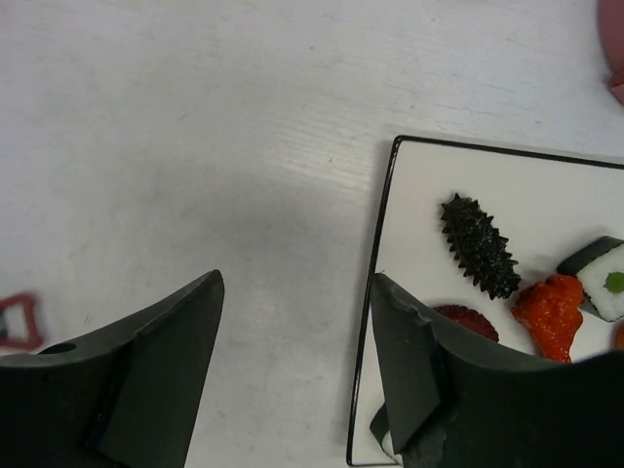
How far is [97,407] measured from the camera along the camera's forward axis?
0.065 m

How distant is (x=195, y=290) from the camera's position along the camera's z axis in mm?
123

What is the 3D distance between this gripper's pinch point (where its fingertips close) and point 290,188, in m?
0.113

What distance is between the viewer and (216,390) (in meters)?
0.266

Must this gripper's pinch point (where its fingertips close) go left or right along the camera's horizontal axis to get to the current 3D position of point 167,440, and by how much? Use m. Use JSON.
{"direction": "left", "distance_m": 0.031}

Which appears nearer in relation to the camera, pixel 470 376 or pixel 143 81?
pixel 470 376

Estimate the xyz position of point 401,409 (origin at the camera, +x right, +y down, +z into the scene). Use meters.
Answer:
(0.025, 0.047, 0.106)

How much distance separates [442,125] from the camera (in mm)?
247

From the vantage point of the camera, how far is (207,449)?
27.1 centimetres

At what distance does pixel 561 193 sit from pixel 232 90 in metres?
0.227

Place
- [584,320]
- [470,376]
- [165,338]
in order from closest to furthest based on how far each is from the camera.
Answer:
[470,376] → [165,338] → [584,320]

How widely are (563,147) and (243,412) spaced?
283mm

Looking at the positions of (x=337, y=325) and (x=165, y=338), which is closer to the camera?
(x=165, y=338)

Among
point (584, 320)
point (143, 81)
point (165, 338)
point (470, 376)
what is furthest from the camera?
point (584, 320)

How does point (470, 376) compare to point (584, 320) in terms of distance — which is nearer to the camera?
point (470, 376)

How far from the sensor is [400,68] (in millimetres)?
242

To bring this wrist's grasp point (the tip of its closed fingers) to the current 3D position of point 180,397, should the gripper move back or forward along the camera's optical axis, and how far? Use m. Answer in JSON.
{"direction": "back", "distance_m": 0.044}

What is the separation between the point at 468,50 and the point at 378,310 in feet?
0.636

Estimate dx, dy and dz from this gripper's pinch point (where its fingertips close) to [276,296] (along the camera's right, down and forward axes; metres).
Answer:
(-0.018, 0.022, 0.109)

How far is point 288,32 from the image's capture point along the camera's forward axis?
0.238m

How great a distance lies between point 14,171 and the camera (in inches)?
9.61

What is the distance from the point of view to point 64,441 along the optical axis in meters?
0.061

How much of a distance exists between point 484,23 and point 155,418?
276 millimetres

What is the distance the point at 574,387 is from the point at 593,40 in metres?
0.290

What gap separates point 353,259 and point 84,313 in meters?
0.186

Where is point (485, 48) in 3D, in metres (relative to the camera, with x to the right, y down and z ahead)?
(0.111, -0.123, 0.242)

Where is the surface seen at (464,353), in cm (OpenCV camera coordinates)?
(3.0, 2.2, 7.5)
